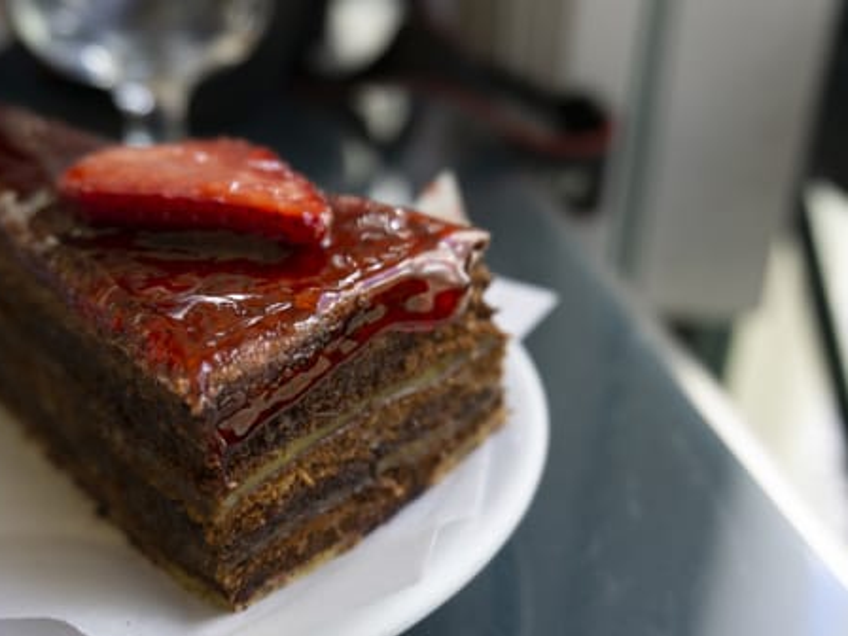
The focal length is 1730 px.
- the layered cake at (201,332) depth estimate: 23.9 centimetres
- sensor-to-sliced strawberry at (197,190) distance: 25.8 centimetres
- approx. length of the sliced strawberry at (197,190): 4.1 centimetres
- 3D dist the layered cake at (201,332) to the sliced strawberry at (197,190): 2.9 centimetres
